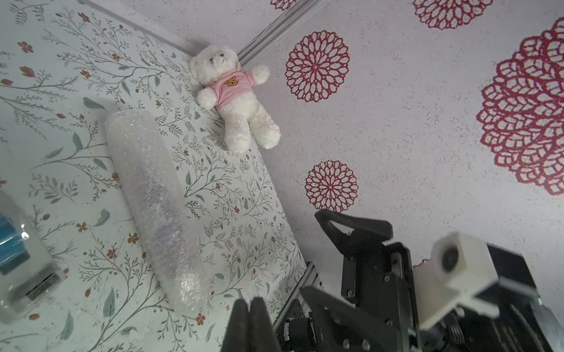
What is the depth value of the bubble wrap at 155,203 in centimetres? Round it.
=> 31 cm
how far apart point 272,74 and the bubble wrap at 155,203
[centimetres] Round it.
=> 67 cm
Work out how far point 211,309 is from the camera's viewpoint. [centimetres] Round it.
=> 39 cm
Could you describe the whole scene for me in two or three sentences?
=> A surface covered in a leafy floral print holds a white teddy bear, a long bundle that looks wrapped in clear bubble wrap, and a partly visible pale object with a blue patch at the left edge. Behind it is a pale wall decorated with round, dark pink, lacy flower designs. Black and white robotic gripper parts fill the lower right.
Which object has the greater depth, point 515,34 or point 498,282?
=> Point 515,34
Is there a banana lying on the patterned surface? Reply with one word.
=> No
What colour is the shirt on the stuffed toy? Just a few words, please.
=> Light pink
